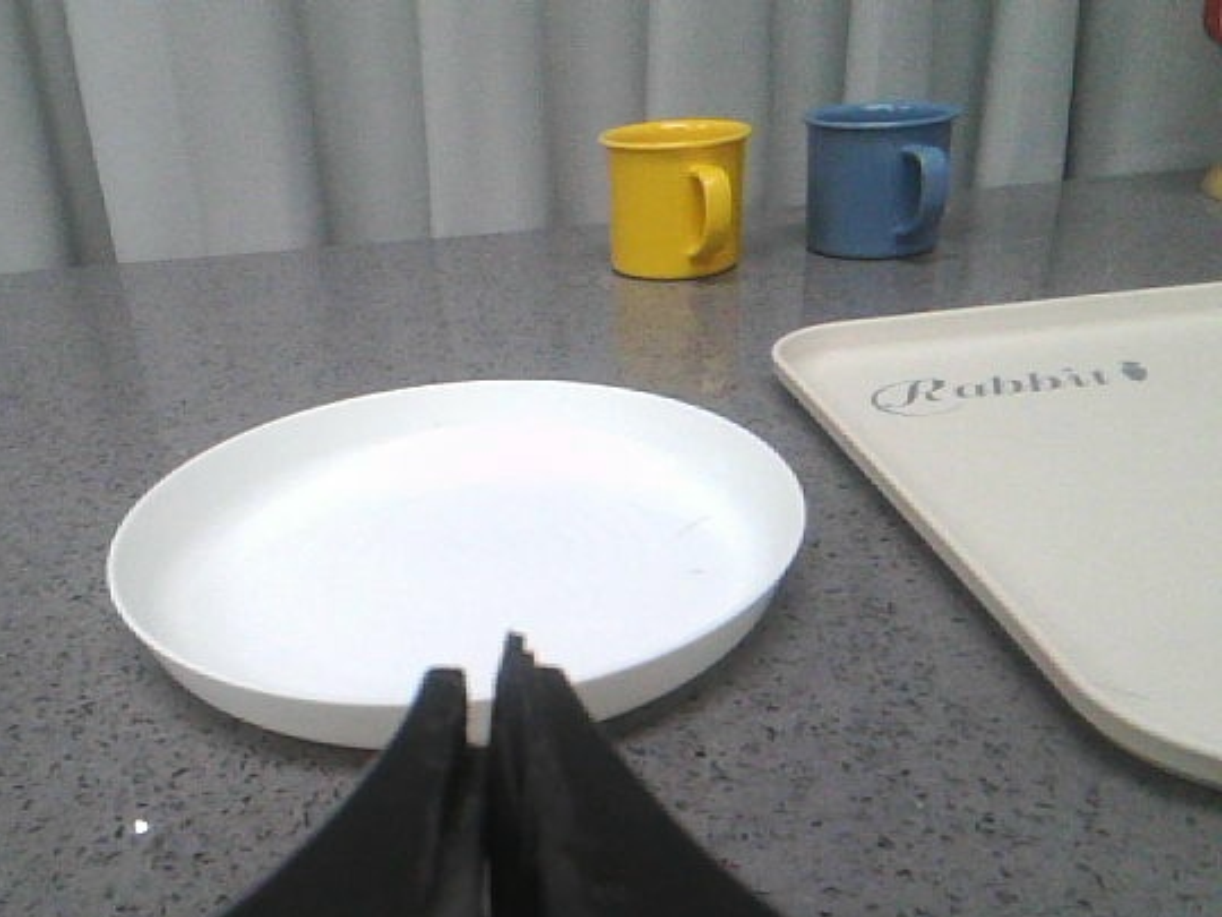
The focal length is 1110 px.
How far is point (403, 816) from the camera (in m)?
0.087
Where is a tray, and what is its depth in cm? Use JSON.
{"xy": [1044, 435], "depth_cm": 35.2}
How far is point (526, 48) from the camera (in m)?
0.657
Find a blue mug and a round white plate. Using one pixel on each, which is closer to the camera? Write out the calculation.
Blue mug: pixel (876, 152), depth ≈ 54.9 cm
Round white plate: pixel (358, 544), depth ≈ 32.8 cm
Depths: 32.8 < 54.9
Closer to the camera: round white plate
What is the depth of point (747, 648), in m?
0.265
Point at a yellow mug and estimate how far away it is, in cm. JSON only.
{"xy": [675, 170], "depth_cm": 54.2}
